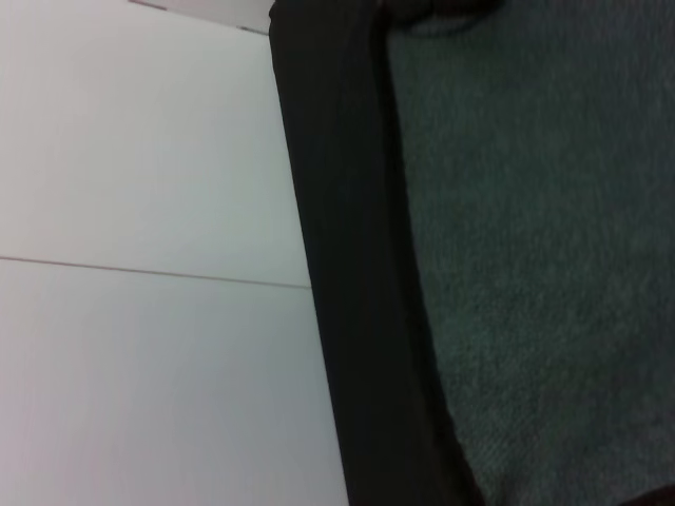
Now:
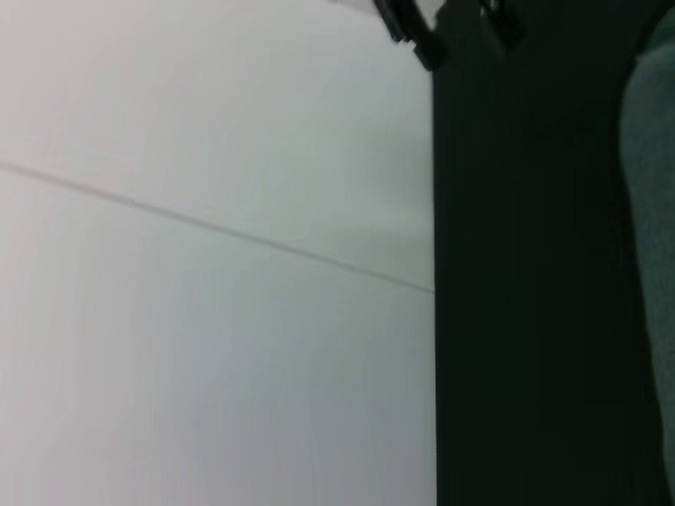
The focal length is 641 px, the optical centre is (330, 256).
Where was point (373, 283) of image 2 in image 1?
[247, 290]
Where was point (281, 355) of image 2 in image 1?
[159, 385]
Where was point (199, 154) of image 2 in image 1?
[34, 187]
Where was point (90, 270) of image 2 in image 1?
out of view
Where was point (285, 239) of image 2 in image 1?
[145, 262]
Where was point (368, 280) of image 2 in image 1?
[242, 289]
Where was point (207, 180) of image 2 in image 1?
[47, 214]
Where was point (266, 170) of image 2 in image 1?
[113, 193]
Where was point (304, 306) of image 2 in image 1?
[176, 328]
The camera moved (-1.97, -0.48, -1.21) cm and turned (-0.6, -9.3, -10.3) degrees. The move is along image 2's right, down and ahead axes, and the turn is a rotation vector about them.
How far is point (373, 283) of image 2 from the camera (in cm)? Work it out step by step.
Match in image 1: (247, 290)
Lens distortion: small
Without the rotation = (247, 290) rotated by (0.6, 9.3, 10.3) degrees = (347, 277)
Shift in x = 347 - 373 = -26 px
Pixels from centre = 347 - 330 = 17 px
Depth = (focal length * move right - pixels from centre * move ahead) / shift = (641 * (-1.97) - 17 * (-1.21)) / (-26) = (-1262.77 - (-20.57)) / (-26) = -1242.2 / (-26) = 47.8 cm
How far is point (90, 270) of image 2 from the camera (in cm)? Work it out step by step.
Match in image 1: out of view, so can't triangulate
Depth ≈ 42.3 cm
